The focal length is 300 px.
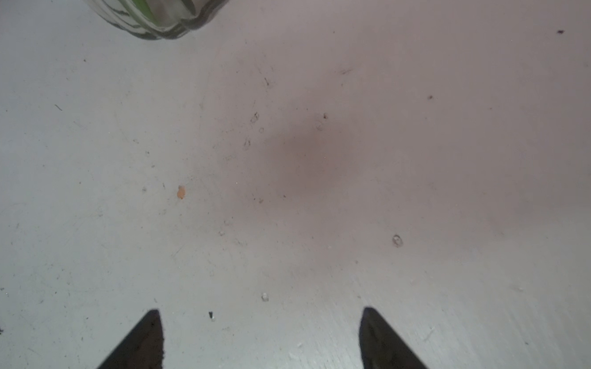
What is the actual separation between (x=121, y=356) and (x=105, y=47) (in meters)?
0.200

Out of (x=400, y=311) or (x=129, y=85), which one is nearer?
(x=400, y=311)

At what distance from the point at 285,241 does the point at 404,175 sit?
0.073m

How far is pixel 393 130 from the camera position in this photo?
16.6 centimetres

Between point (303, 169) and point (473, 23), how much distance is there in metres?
0.115

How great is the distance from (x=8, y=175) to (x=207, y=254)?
169 millimetres

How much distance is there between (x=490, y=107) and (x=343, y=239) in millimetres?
98

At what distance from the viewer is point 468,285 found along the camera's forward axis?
161 mm

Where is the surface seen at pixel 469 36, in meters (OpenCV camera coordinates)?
(0.091, -0.074, 0.161)

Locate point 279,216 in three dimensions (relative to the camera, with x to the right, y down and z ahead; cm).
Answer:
(-1.0, 1.7, 17.4)

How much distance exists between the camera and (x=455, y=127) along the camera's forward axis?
0.162 metres

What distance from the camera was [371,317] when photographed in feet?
0.307

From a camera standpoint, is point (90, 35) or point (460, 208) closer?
point (460, 208)

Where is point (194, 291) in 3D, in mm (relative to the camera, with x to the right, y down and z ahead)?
(-61, 60, 180)

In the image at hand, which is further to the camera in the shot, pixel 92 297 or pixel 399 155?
pixel 92 297

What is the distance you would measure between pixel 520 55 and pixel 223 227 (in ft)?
0.589

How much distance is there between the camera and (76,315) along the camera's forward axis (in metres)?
0.191

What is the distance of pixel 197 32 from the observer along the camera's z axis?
0.182 m

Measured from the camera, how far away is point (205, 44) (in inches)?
7.15

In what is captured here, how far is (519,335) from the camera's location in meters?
0.158

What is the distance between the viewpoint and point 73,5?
7.78 inches
